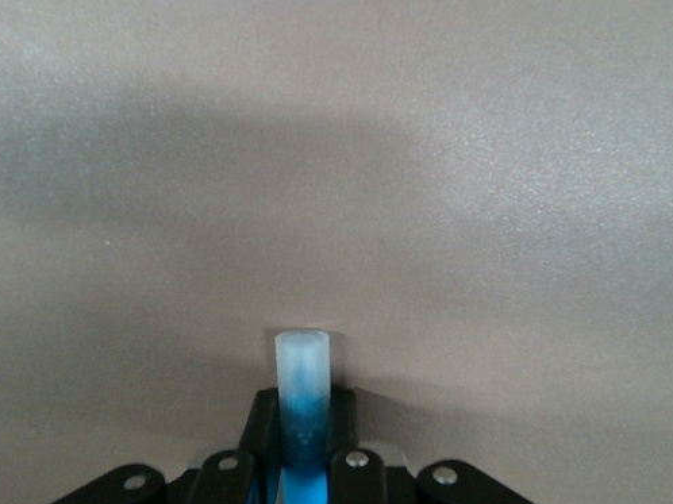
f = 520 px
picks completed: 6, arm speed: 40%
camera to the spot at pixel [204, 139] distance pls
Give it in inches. 5.8 in.
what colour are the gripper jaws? Black
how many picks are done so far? 6 picks are done so far.
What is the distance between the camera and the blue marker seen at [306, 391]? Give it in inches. 5.7 in.
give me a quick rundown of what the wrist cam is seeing A slim cylinder, frosted white at the top and blue lower down, is upright between the gripper's two black jaws at the bottom of the view. Behind it is a plain greyish-beige surface with soft shadows and a shiny patch on the right. Nothing else is in view.
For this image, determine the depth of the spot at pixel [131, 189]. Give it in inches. 5.9 in.
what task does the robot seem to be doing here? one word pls Grasping
